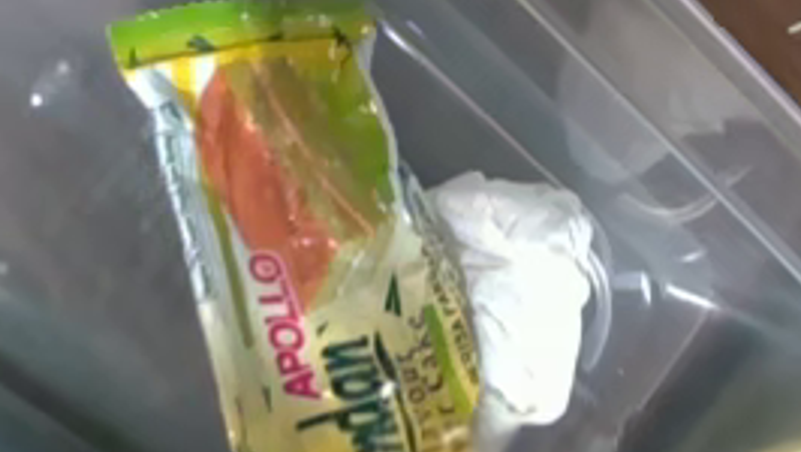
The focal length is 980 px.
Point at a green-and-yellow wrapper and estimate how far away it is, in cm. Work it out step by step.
Pixel: (314, 320)
Opposite edges: (210, 344), (455, 270)
Size in pixels = sqrt((455 - 210)^2 + (344 - 270)^2) = 256 px
Real size: about 5.3 cm
Distance from the camera = focal length * real size / size in pixels = 980 * 5.3 / 256 = 20.3 cm
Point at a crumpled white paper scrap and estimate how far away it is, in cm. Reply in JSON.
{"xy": [525, 293], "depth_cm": 21.0}
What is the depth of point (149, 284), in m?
0.218
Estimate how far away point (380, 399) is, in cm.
20.3
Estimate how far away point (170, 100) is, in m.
0.197
